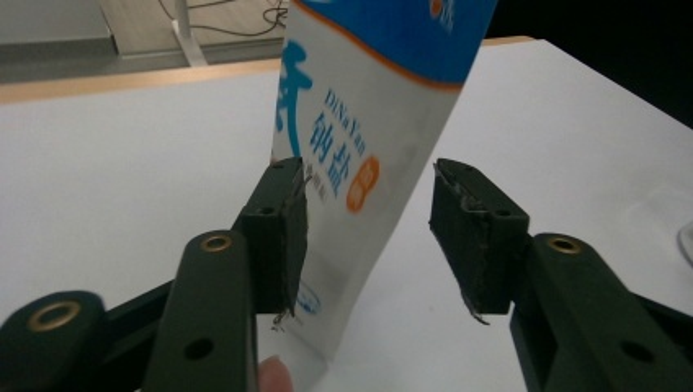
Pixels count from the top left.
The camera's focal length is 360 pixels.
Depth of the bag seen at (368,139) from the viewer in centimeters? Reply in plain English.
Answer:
From where the picture was taken, the bag seen at (368,139) is about 11.3 cm away.
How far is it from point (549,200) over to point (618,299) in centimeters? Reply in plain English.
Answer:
The distance from point (549,200) to point (618,299) is 26.4 cm.
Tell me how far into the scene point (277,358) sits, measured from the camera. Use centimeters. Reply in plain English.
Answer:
The camera sees point (277,358) at a depth of 16.5 cm.
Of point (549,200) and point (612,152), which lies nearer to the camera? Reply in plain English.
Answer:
Between point (549,200) and point (612,152), the lens is nearest to point (549,200).
